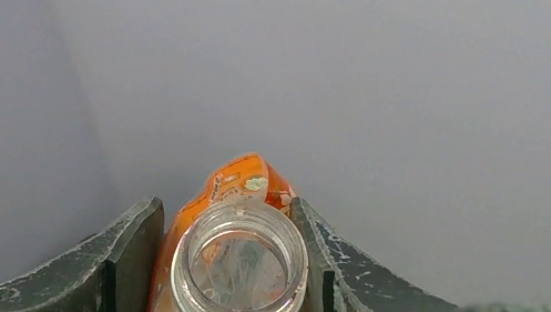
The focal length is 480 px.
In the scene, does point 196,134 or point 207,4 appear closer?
point 207,4

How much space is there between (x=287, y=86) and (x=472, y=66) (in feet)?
0.58

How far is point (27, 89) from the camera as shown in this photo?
46.8 centimetres

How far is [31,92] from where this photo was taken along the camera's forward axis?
0.47 meters

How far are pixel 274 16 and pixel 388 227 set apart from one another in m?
0.27

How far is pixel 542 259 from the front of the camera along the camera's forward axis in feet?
1.70

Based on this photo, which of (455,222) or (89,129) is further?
(89,129)

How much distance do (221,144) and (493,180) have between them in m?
0.29

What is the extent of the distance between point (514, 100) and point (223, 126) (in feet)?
0.96

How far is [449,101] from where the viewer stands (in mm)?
465

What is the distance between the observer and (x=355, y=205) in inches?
21.55

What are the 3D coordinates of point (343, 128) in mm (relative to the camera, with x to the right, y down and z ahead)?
(70, -29, 505)

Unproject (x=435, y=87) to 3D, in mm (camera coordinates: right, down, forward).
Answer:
(151, -65, 461)

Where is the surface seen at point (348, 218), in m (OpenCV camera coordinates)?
(0.083, 0.071, 0.557)

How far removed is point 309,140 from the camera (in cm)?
52.1

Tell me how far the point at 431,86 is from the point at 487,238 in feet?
0.60

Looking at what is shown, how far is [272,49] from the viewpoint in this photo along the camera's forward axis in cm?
48.2

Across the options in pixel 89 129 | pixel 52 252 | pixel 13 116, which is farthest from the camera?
pixel 89 129

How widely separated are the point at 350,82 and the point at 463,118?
113 millimetres

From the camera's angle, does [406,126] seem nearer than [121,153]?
Yes

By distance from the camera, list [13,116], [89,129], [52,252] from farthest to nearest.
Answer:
[89,129], [52,252], [13,116]

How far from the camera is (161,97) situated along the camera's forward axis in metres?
0.54

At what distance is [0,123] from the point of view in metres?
0.43
